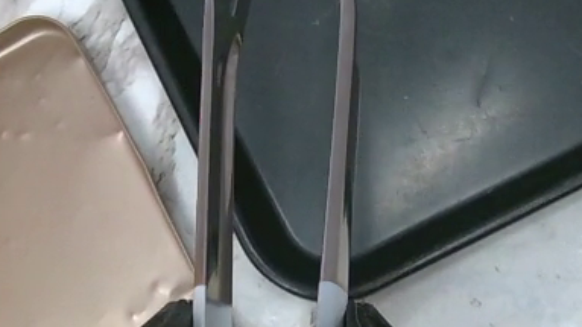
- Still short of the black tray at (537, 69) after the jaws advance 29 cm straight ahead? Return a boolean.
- false
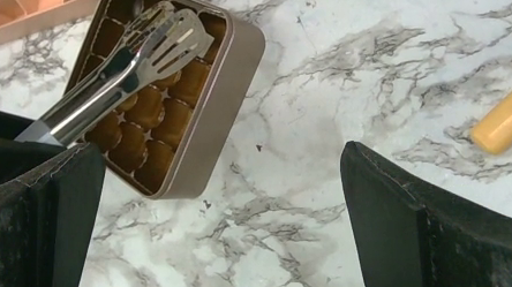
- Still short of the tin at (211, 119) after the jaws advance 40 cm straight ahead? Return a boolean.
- false
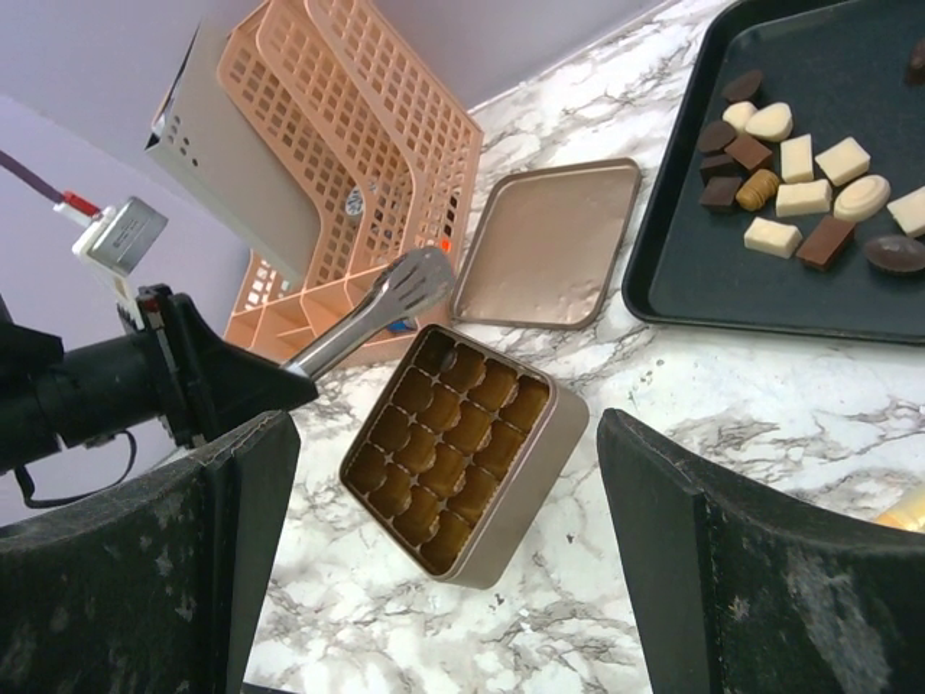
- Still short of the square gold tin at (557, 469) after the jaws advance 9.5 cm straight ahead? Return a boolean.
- true
